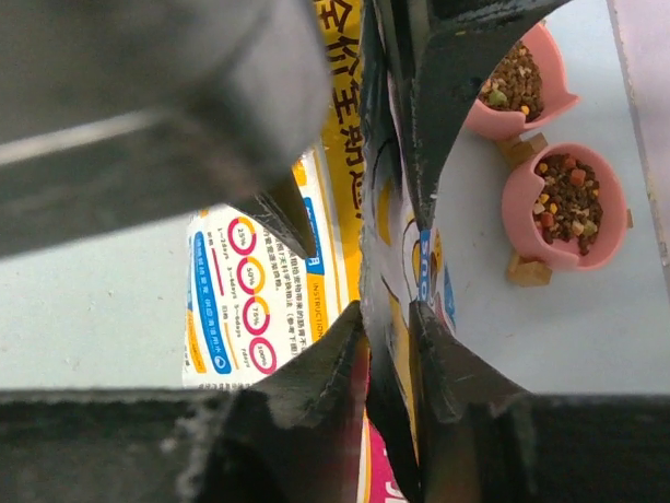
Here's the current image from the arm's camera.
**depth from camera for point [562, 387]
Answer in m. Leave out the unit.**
0.463

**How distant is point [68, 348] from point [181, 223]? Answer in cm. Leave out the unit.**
11.8

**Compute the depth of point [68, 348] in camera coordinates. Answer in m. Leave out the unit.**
0.353

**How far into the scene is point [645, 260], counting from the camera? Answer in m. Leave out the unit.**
0.522

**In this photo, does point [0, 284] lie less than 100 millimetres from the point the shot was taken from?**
no

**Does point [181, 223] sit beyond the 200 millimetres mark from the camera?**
yes

